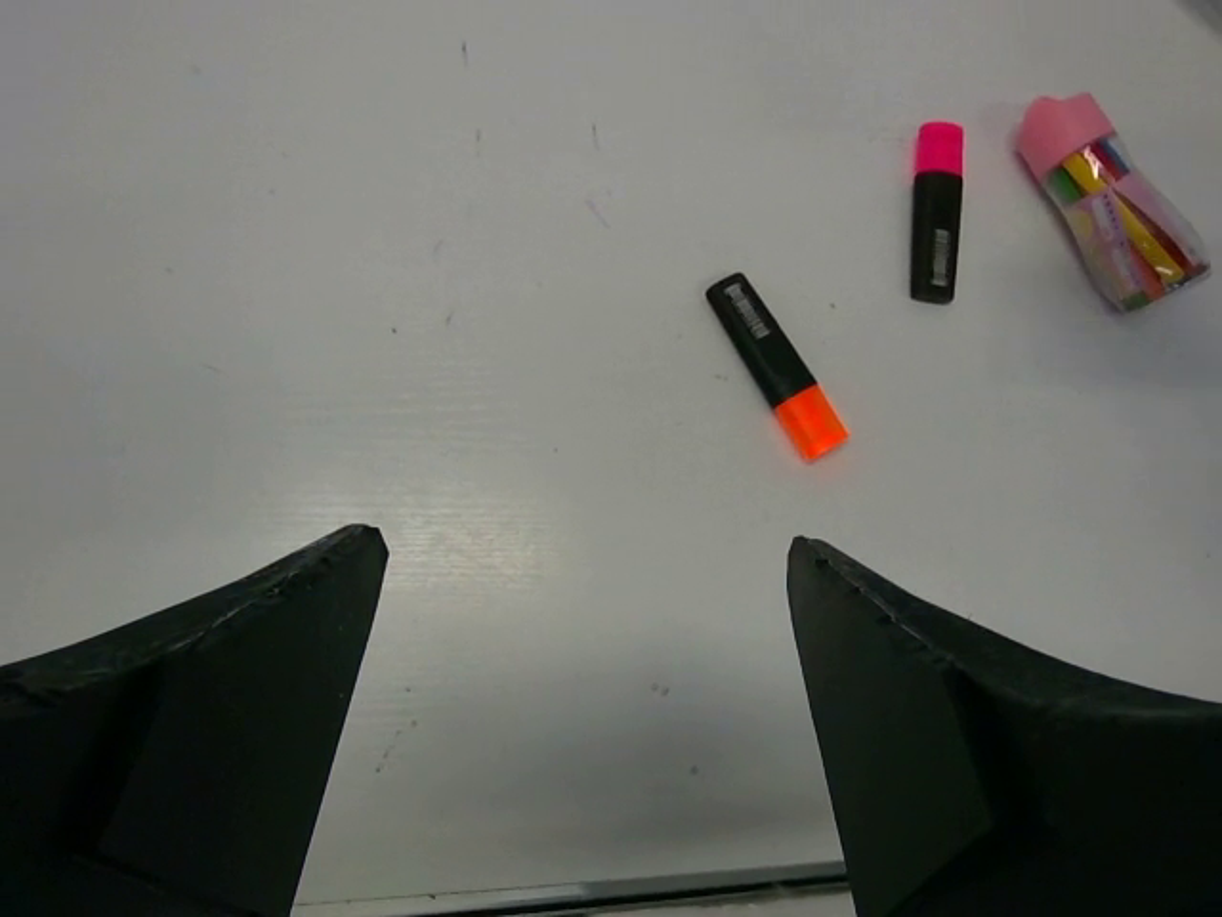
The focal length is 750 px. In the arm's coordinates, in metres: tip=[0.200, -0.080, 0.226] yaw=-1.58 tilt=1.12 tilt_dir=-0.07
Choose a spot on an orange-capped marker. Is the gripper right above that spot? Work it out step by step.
Orange-capped marker: pixel (804, 411)
Spot straight below the gripper: (538, 604)
Gap right in the image ≈ 0.129 m
Gap up in the image ≈ 0.097 m
Image right, in the arm's axes = (cos(yaw), sin(yaw)) = (cos(-1.58), sin(-1.58)) = (-0.009, -1.000)
Image up, in the arm's axes = (-sin(yaw), cos(yaw)) = (1.000, -0.009)
Move = gap right × image right + gap up × image up = 0.129 × (-0.009, -1.000) + 0.097 × (1.000, -0.009) = (0.096, -0.130) m
Goal = tip + move = (0.200, -0.080) + (0.096, -0.130) = (0.296, -0.210) m
Distance to move = √(0.096² + (-0.130)²) = 0.162 m
Lined up (within 0.02 m)? 0.162 ≥ 0.02, so no
